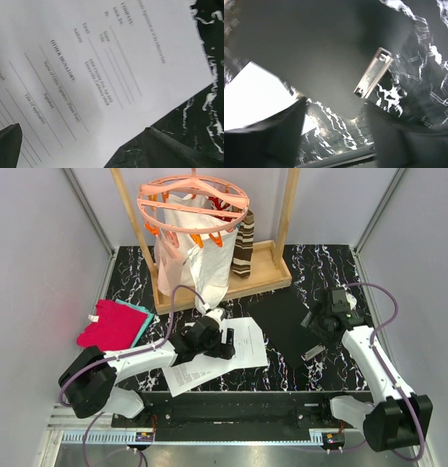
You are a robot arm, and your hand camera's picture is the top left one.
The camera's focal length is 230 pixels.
Relative to where the hand is now, is the files near (44,36) left or right?
Answer:
left
Please estimate how far the files near (44,36) lies ahead of the gripper tips along its pointing axis. Use centimeters. Number only.
Answer:
7.5
